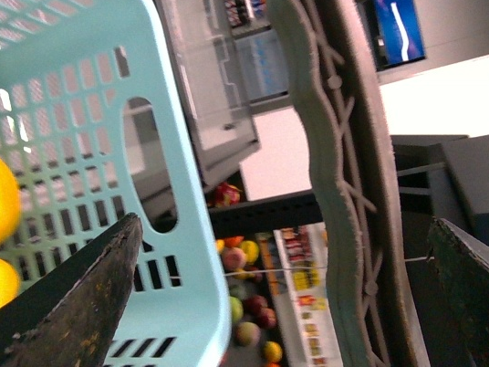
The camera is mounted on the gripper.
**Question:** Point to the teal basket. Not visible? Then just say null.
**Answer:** (99, 139)

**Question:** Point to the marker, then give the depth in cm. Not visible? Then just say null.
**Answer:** null

